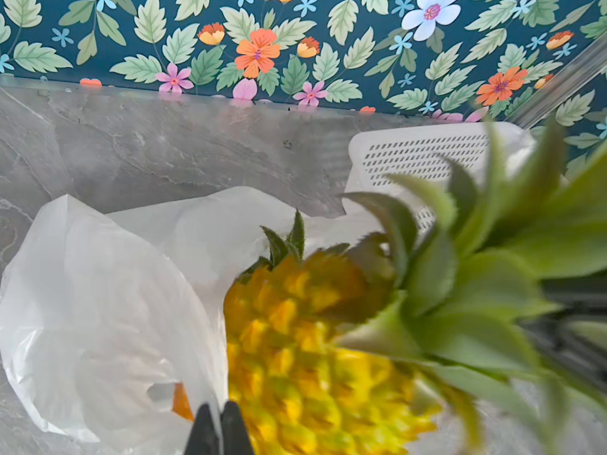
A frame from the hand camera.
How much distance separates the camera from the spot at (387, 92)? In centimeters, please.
75.2 centimeters
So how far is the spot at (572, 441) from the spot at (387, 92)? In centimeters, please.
54.7 centimeters
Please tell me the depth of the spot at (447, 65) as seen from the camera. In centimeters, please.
73.5 centimeters
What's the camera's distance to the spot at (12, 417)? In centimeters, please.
32.7 centimeters
